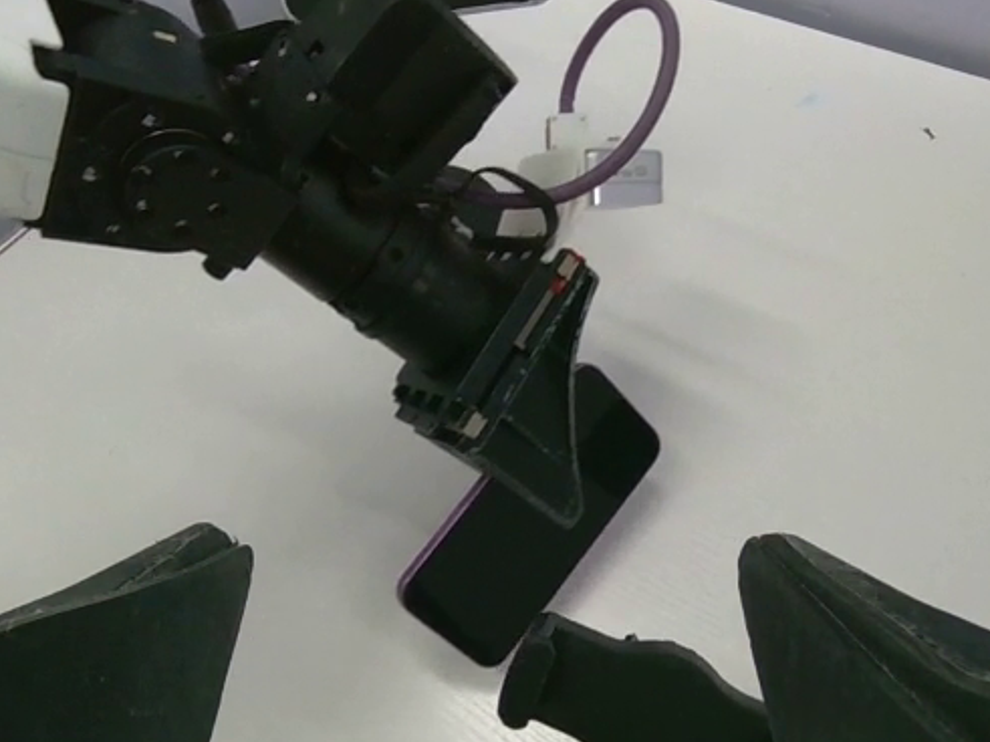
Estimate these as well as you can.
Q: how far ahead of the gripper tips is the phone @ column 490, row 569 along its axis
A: 0.14 m.
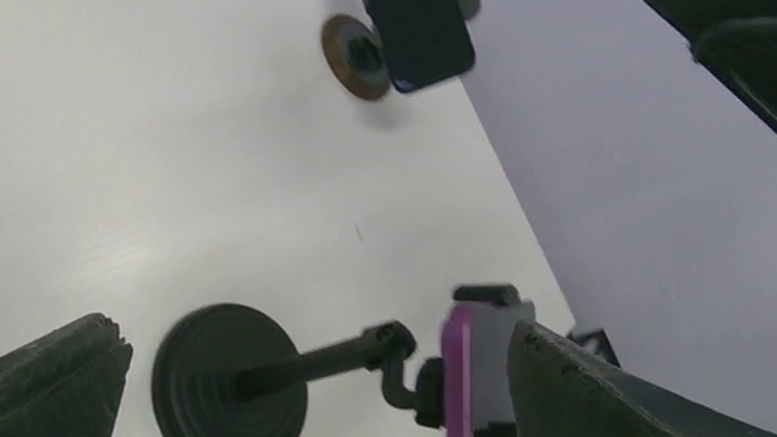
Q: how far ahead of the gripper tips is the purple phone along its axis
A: 0.04 m.
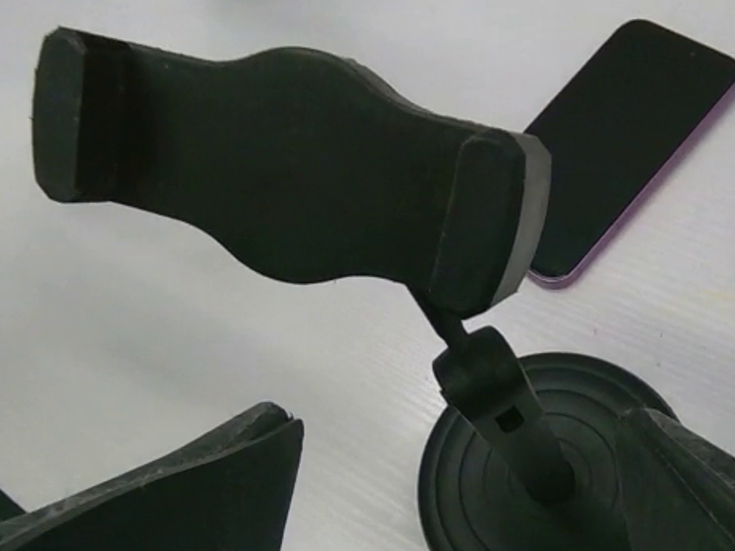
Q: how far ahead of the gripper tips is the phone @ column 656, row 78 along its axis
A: 0.23 m.
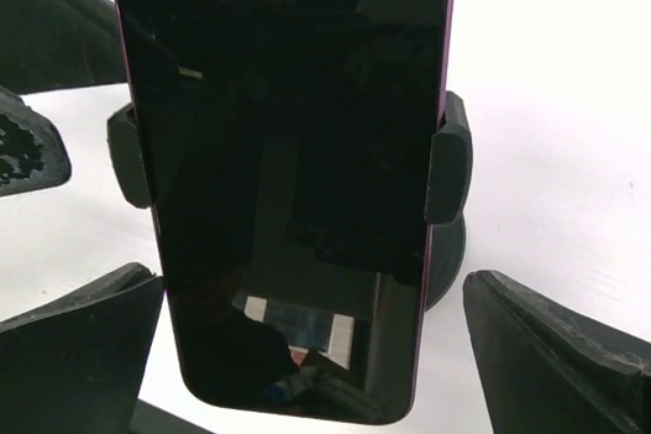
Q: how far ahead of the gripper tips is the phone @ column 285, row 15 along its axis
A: 0.02 m.
